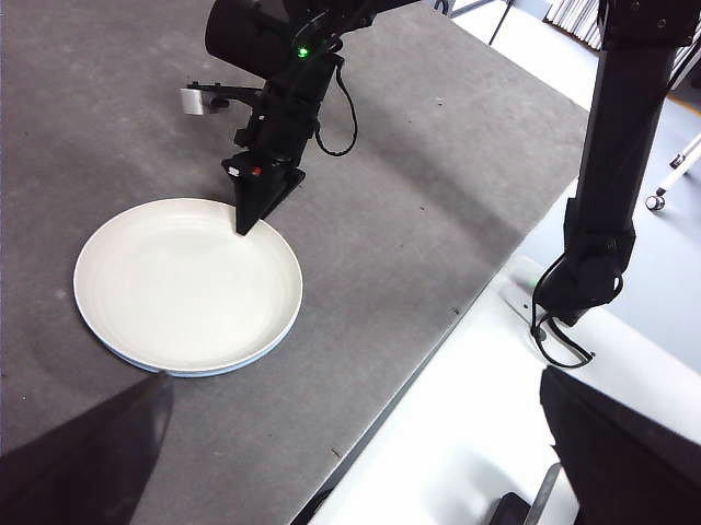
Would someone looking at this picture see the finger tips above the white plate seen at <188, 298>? No.
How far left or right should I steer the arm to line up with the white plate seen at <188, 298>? Around 6.6 in to the left.
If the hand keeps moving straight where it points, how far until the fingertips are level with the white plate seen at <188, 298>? Still 13.5 in.
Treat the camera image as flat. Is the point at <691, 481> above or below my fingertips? The point at <691, 481> appears below the fingertips in the camera image.
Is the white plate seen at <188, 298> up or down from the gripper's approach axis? It's down in the gripper's frame.
